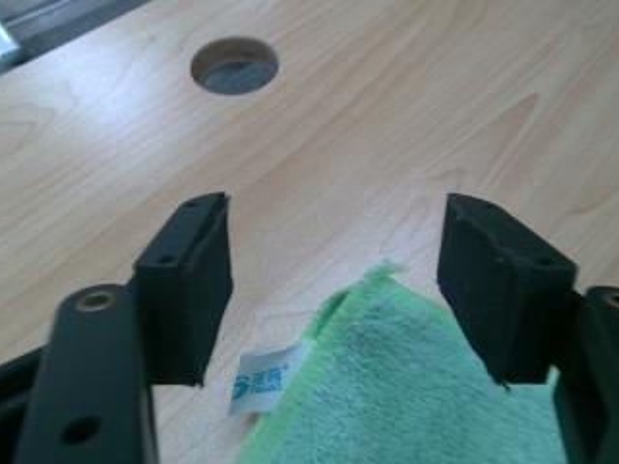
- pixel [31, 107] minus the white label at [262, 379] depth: 7.0 cm
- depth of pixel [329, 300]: 16.4 cm
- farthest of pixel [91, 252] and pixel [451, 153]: pixel [451, 153]
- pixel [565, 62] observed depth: 23.5 cm
